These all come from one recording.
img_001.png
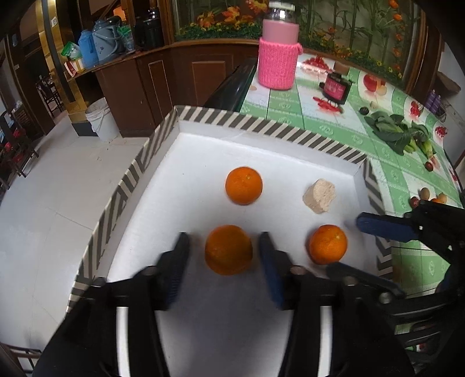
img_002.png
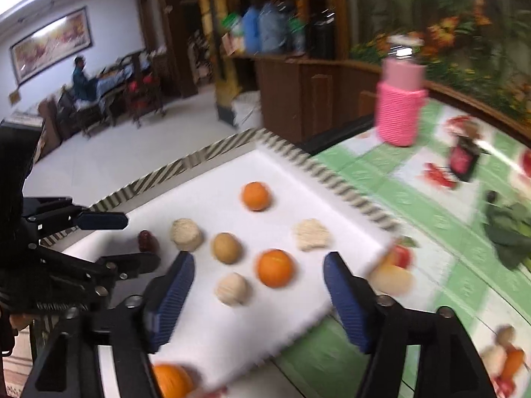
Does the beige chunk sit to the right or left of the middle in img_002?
left
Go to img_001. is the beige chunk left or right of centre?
right
